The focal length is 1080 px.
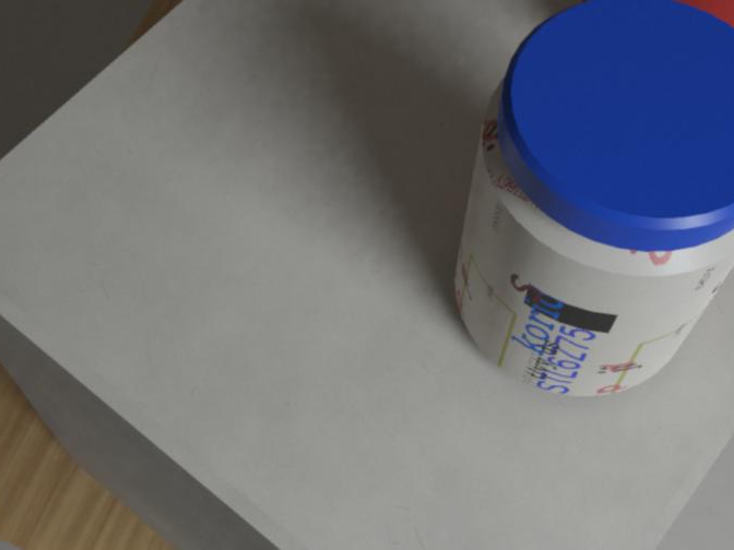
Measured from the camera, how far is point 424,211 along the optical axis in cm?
38.6

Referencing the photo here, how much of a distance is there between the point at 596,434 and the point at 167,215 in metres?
0.166

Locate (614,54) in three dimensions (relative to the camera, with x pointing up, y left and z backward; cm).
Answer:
(5.7, -6.4, -28.0)

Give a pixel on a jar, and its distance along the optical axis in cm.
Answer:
(616, 190), 26.1 cm

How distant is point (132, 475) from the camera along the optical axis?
0.454m

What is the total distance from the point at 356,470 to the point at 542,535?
61 millimetres

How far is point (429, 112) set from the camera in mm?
406

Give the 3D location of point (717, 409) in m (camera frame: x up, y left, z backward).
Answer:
(-0.044, -0.114, -0.353)

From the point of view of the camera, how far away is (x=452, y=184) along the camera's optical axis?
0.391 metres

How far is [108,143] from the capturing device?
397 millimetres

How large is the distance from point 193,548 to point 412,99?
0.794ft

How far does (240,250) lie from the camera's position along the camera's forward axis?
377mm

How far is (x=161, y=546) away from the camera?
0.587 metres

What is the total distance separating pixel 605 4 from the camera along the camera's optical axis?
288mm
